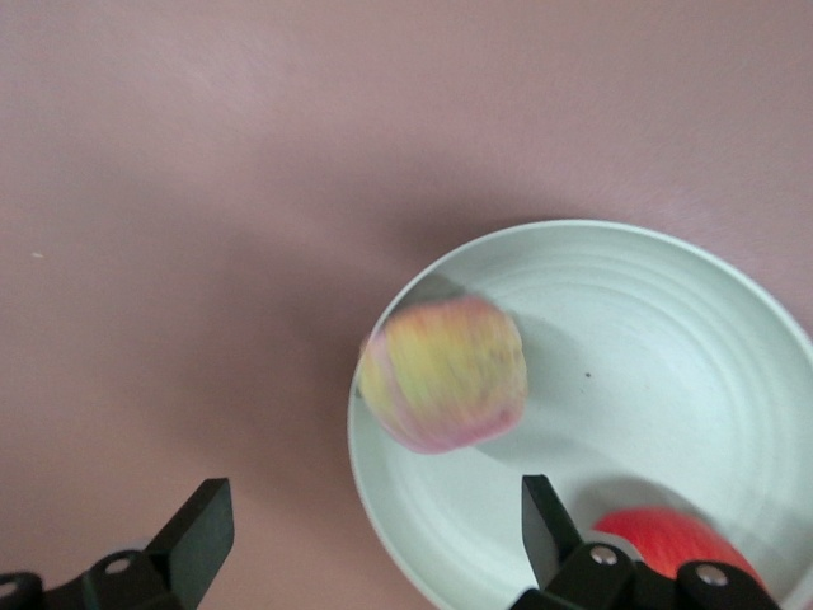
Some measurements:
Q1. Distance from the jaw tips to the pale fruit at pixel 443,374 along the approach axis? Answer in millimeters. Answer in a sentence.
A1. The forward distance from the fingertips along the gripper's pointing direction to the pale fruit at pixel 443,374 is 53 mm.

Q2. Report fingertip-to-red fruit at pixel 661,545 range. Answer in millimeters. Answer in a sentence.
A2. Distance from the claw tips to the red fruit at pixel 661,545 is estimated at 124 mm.

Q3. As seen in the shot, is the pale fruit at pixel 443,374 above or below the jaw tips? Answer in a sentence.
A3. The pale fruit at pixel 443,374 appears above the jaw tips in the shot.

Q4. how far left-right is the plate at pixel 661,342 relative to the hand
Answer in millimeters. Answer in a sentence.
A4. The horizontal offset in the image from the tool tip to the plate is 132 mm to the right.

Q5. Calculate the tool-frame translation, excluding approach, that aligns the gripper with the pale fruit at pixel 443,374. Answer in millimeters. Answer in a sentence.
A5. The sideways and vertical offset from the gripper's axis to the pale fruit at pixel 443,374 is 26 mm to the right and 25 mm up.

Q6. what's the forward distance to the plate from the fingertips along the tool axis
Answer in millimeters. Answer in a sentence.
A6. Along where the gripper points, the separation between its tips and the plate is 73 mm.

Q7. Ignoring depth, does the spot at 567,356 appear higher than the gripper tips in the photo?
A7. Yes.

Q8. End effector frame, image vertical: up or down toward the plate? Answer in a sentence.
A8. For the jaws to point directly at the plate, the camera frame direction is up.

